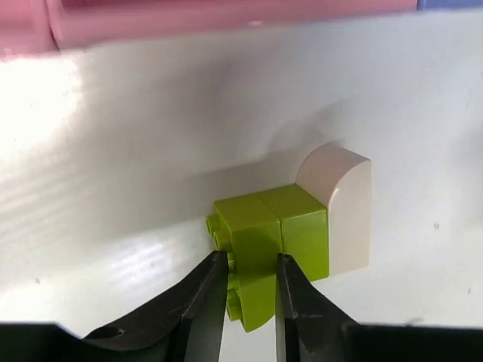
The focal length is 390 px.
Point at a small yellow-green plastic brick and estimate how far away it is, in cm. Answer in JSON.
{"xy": [303, 215], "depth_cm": 14.7}
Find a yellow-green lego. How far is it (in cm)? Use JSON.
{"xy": [260, 225], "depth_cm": 14.3}
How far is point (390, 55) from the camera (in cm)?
16.9
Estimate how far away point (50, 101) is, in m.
0.134
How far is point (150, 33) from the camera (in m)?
0.074
